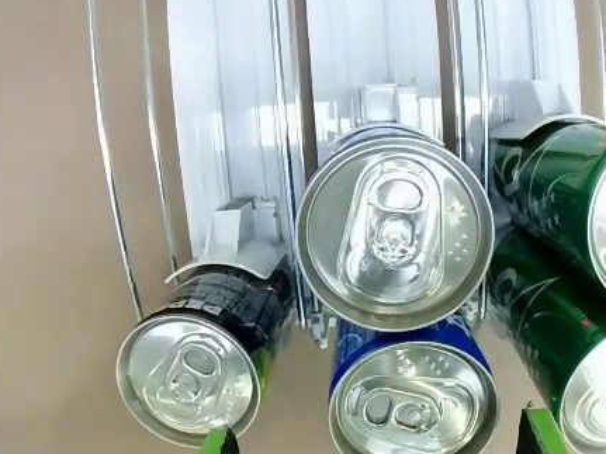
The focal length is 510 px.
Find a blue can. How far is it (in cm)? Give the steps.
Pixel: (414, 412)
Edge pixels: (331, 404), (495, 394)
Size in the image = sqrt((495 - 331)^2 + (404 - 394)^2) = 164 px
Physical size ≈ 4.9 cm
Depth = focal length * physical size / size in the image = 510 * 4.9 / 164 = 15.2 cm
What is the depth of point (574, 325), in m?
0.151
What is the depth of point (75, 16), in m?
0.233
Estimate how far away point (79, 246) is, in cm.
28.3
